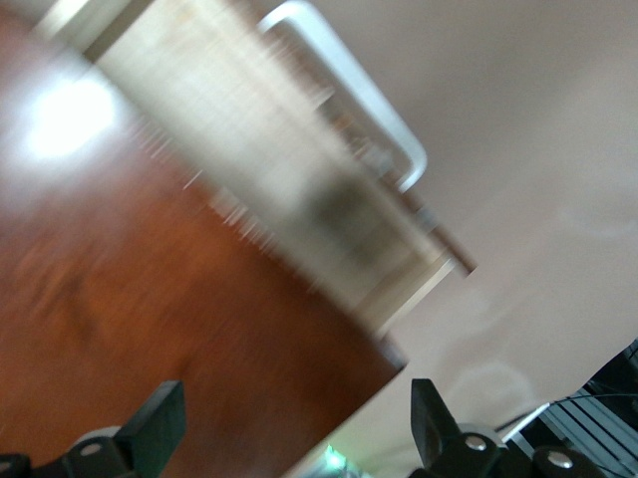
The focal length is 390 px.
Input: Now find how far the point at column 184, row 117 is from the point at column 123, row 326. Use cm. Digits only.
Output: 15.7
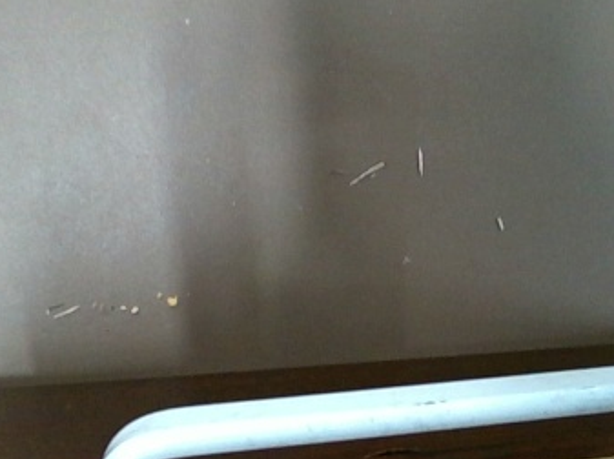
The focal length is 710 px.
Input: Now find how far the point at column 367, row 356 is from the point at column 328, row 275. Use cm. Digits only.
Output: 4.2
